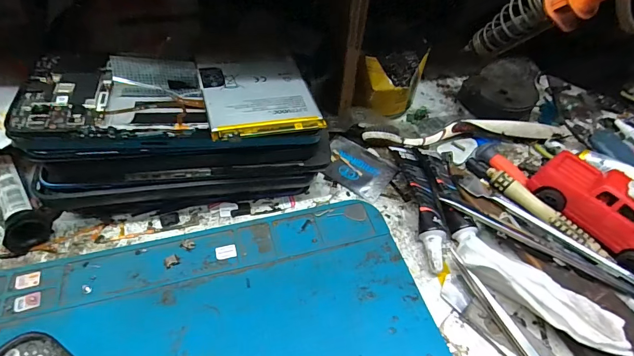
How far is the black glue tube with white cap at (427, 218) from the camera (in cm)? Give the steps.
Edges: (399, 147), (440, 272)
True span parallel to the image plane: about 9.3 cm
Apparent span = sqrt((440 - 399)^2 + (272 - 147)^2) = 132 px
Focal length: about 370 px
Distance = focal length * true span / apparent span = 370 * 9.3 / 132 = 26.1 cm
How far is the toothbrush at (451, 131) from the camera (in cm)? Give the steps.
Edges: (362, 137), (565, 128)
True span parallel to the image plane: about 17.0 cm
Apparent span = sqrt((565 - 362)^2 + (137 - 128)^2) = 203 px
Distance = focal length * true span / apparent span = 370 * 17.0 / 203 = 31.0 cm
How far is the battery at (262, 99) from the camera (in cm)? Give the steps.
Edges: (203, 102), (310, 91)
True span parallel to the image plane: about 6.3 cm
Apparent span = sqrt((310 - 203)^2 + (102 - 91)^2) = 108 px
Distance = focal length * true span / apparent span = 370 * 6.3 / 108 = 21.6 cm
